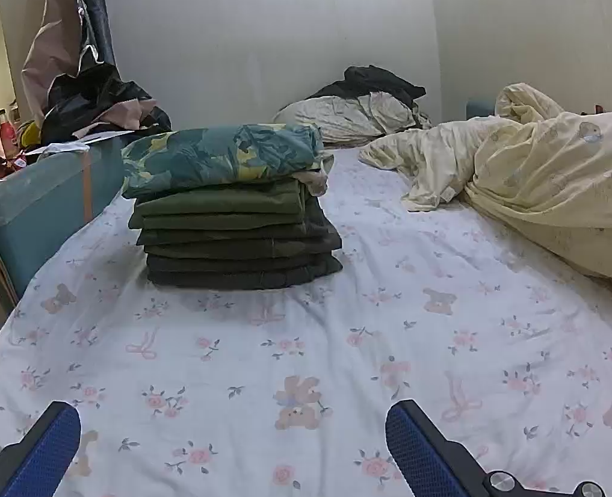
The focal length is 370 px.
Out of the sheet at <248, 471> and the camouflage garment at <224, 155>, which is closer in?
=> the sheet
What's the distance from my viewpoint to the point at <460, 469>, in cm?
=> ~7.3 centimetres
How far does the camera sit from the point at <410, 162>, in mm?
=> ~1140 millimetres
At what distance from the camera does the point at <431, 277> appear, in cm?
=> ~56.3 centimetres
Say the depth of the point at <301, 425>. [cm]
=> ~33.6 centimetres
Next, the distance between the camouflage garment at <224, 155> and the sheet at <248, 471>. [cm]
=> ~43.2 centimetres
